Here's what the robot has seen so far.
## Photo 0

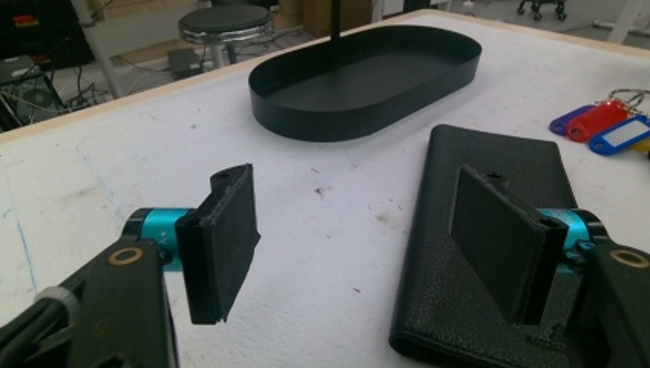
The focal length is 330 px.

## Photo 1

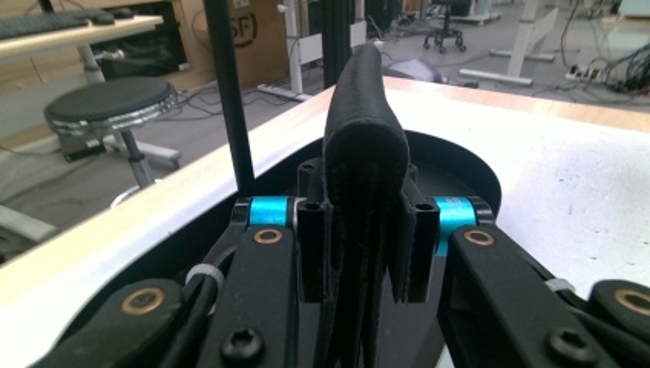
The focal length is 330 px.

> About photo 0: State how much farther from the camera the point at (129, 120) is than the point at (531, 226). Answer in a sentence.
I'd say 26.3 centimetres.
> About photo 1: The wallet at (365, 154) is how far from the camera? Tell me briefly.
8.3 centimetres.
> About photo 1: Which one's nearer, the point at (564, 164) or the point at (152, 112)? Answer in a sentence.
The point at (564, 164) sits closer.
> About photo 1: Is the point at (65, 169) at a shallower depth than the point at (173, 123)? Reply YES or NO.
YES.
